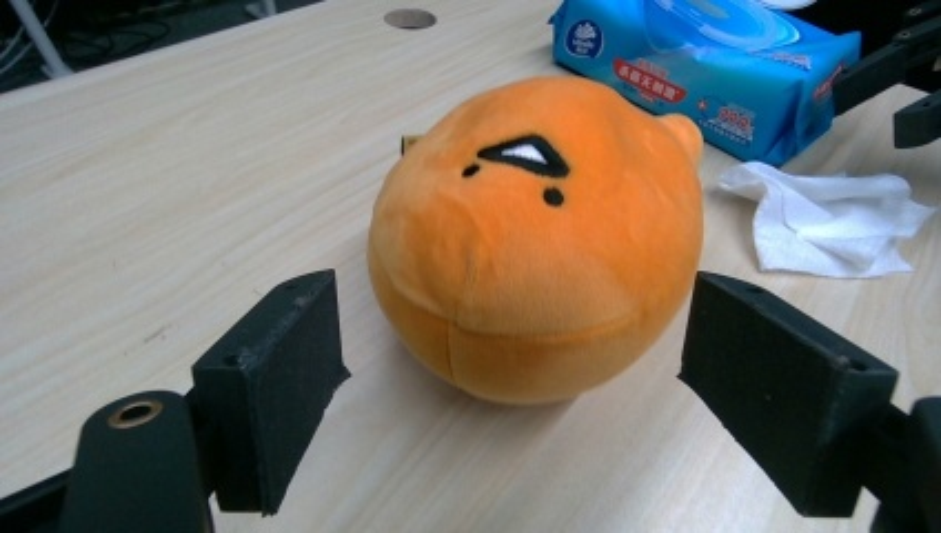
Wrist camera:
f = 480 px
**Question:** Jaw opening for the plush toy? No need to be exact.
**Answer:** 112 millimeters.

